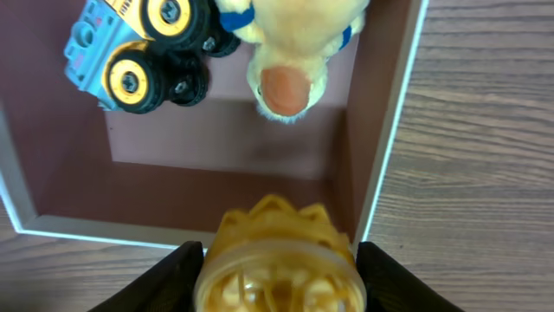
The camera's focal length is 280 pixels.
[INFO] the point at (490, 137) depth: 21.9 cm.
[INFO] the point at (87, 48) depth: 15.3 cm.
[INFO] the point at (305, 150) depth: 22.8 cm.
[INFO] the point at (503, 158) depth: 22.5 cm.
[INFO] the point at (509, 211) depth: 24.5 cm.
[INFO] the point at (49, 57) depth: 16.4 cm.
